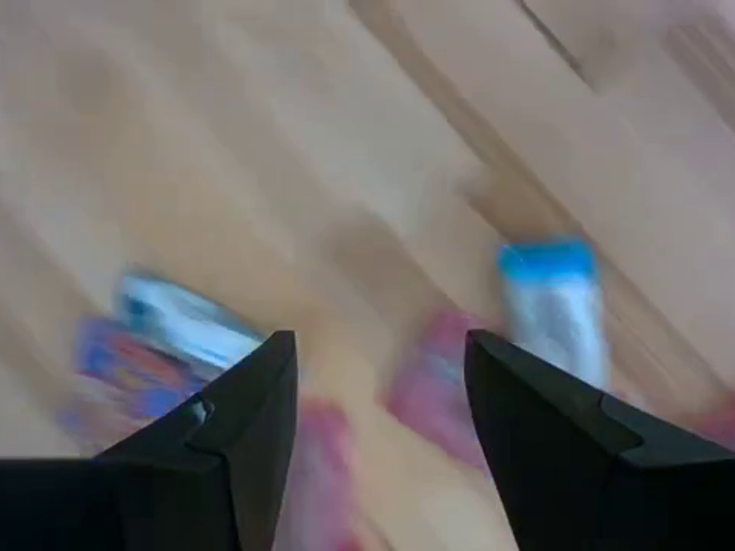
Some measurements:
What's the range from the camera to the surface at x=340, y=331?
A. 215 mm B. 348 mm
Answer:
A.
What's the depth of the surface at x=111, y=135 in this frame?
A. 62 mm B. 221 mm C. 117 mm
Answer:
B.
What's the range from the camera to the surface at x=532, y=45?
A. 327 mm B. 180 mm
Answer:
B.
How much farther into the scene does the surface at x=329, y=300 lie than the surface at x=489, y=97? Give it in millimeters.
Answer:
28 mm
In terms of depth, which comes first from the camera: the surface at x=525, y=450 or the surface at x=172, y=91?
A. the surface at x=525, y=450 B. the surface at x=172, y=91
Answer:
A.
